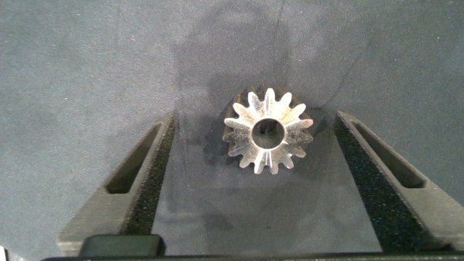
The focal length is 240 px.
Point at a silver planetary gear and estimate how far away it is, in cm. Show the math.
Position in the image: (254, 141)
Endpoints: (225, 128), (308, 132)
Apparent size = √((308 - 225)² + (132 - 128)²) = 83 px
Actual size ≈ 3.9 cm
Distance from the camera = focal length × actual size / apparent size = 240 × 3.9 / 83 = 11.3 cm
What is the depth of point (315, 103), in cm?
12.7
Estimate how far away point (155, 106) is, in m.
0.130
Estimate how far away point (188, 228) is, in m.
0.156
